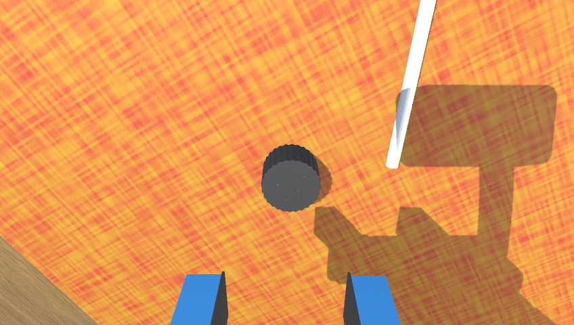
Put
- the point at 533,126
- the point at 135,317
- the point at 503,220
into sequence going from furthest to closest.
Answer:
the point at 135,317, the point at 503,220, the point at 533,126

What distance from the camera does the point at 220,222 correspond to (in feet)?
0.75

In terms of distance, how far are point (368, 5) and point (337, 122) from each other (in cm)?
5.8

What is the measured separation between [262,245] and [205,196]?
1.87 inches

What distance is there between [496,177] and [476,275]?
7.2 cm

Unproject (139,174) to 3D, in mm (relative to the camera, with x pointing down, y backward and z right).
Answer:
(7, -213, -82)

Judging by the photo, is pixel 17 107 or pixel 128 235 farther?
pixel 128 235

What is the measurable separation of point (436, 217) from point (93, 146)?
0.651 ft

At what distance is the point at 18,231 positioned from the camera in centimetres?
22.9

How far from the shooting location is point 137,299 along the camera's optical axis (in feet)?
0.83

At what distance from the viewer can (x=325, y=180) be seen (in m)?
0.22

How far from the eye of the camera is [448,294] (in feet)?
0.84

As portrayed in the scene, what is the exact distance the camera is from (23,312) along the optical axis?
4.402 ft

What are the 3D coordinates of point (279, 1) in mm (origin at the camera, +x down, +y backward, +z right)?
(-73, -175, -3)

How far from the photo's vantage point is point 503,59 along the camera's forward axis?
18.8 centimetres

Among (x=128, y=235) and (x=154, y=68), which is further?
(x=128, y=235)

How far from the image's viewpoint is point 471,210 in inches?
8.91
